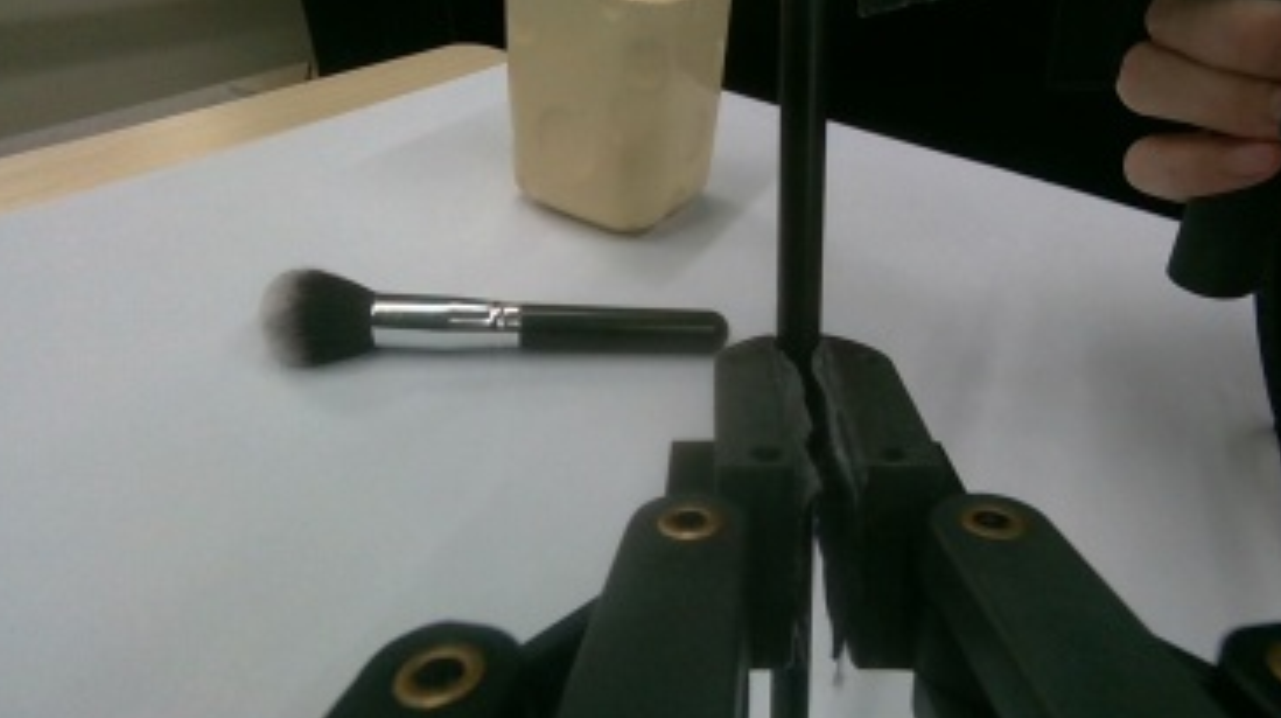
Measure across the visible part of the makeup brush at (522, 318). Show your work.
Physical size ≈ 15.9 cm
Opposite edges: (264, 318), (722, 318)
Size in pixels = 722 − 264 = 458 px
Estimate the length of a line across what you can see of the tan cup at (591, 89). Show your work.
Physical size ≈ 9.4 cm
Opposite edges: (512, 89), (719, 89)
Size in pixels = 719 − 512 = 207 px
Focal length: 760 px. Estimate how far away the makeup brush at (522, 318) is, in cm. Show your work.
Depth = focal length × physical size / size in pixels = 760 × 15.9 / 458 = 26.4 cm
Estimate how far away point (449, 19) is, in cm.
134.4
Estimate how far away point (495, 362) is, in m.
0.28
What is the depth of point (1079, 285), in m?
0.39
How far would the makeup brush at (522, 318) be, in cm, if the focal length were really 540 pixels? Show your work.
Depth = focal length × physical size / size in pixels = 540 × 15.9 / 458 = 18.7 cm
